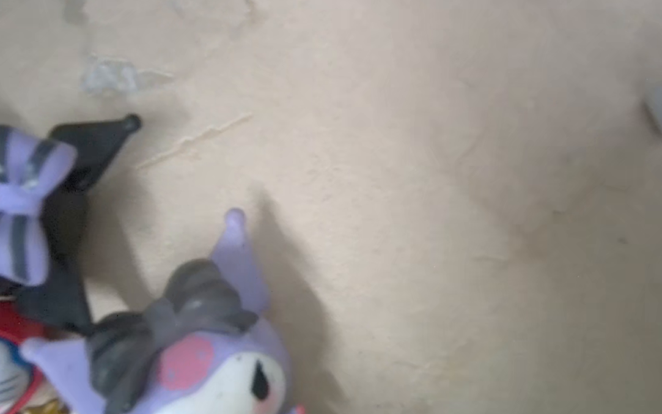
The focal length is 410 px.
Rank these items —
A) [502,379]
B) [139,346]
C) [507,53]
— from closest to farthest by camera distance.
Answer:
[139,346] < [502,379] < [507,53]

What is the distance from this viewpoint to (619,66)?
0.404 feet

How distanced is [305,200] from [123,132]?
0.156ft

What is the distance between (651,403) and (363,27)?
118 mm

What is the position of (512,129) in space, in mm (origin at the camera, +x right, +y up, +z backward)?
(49, 19, -118)

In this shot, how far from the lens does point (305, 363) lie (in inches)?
4.02

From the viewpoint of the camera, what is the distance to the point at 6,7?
0.429 ft

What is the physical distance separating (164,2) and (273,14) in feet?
0.11

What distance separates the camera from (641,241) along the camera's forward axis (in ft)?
0.36

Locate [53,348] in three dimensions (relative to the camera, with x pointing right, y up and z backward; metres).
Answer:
(-0.057, -0.027, -0.079)

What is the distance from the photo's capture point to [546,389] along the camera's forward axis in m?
0.10

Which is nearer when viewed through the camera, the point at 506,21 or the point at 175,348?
the point at 175,348

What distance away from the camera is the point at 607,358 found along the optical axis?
0.337 feet

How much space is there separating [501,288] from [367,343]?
37 millimetres

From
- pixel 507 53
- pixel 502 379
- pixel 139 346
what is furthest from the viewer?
pixel 507 53

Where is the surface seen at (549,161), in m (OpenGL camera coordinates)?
(0.058, 0.010, -0.116)

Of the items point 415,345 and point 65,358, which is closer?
point 65,358

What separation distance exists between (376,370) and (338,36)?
88mm

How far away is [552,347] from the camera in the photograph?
0.339 feet

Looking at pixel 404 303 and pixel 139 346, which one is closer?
pixel 139 346

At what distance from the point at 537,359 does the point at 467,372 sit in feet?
0.06

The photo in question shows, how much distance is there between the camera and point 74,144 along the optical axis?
9.4 centimetres

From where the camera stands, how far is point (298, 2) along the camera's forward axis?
0.13 m
